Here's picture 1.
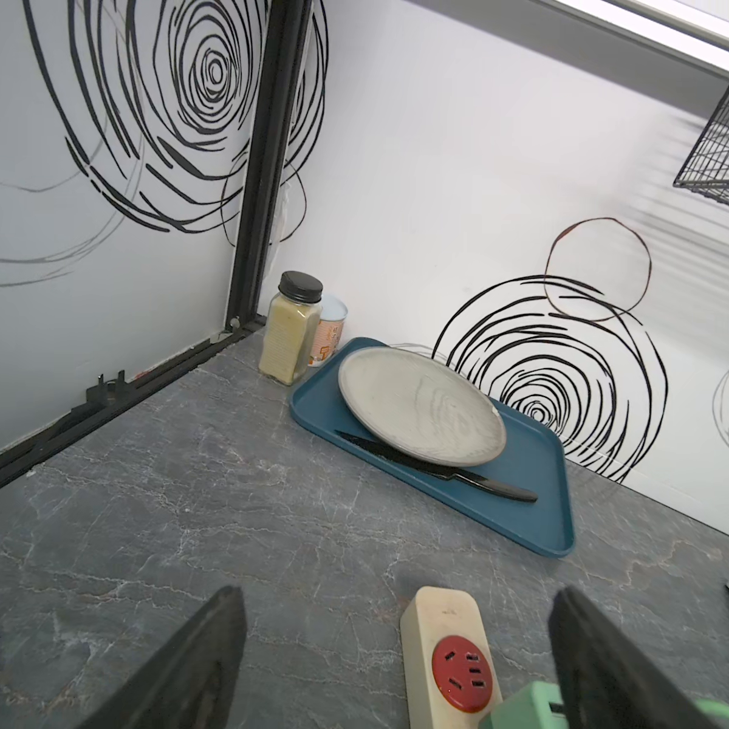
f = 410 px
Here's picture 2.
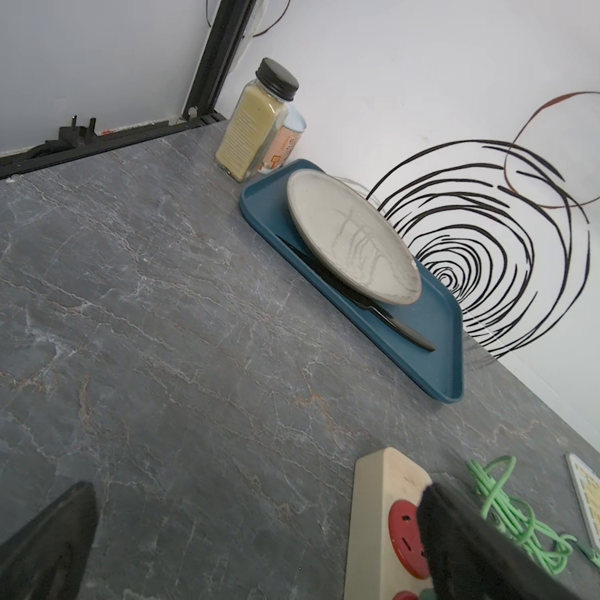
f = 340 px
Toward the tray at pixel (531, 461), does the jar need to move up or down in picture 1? Down
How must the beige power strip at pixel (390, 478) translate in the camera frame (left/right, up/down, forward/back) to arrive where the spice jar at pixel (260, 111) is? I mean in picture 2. Left 8.2 centimetres, then up 28.1 centimetres, then forward 11.6 centimetres
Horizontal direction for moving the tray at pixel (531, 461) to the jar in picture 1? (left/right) Left
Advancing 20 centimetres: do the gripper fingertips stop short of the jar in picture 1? Yes
